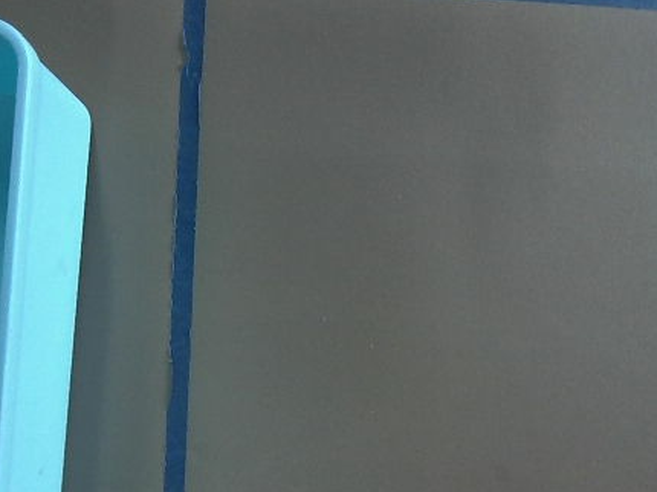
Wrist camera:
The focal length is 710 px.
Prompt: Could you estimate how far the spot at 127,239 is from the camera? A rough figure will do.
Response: 34 cm, roughly.

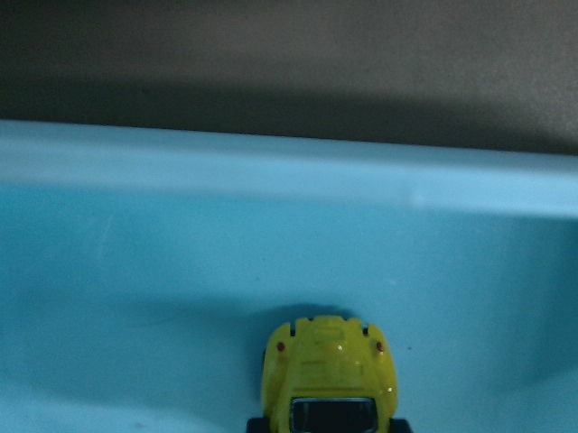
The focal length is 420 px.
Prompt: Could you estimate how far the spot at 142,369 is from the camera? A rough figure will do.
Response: 16 cm, roughly.

